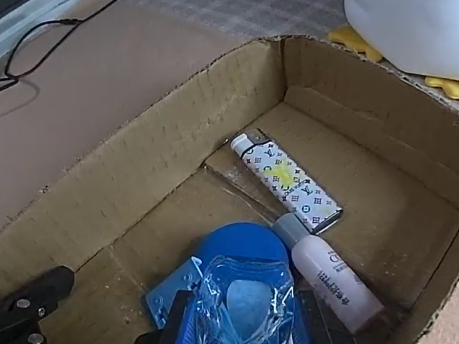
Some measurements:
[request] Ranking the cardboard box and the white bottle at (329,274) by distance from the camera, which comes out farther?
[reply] cardboard box
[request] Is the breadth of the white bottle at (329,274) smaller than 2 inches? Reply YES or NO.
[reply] YES
